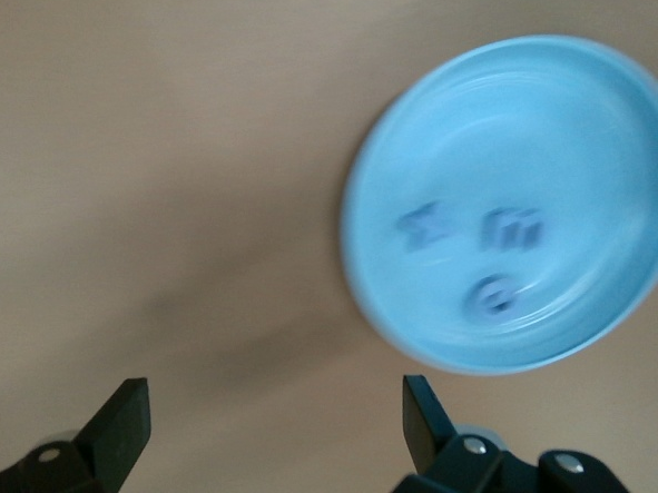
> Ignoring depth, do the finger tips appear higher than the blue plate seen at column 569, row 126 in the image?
no
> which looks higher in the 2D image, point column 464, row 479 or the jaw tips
the jaw tips
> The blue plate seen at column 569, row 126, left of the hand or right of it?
right
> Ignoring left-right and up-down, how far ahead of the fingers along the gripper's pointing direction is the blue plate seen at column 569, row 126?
10.1cm
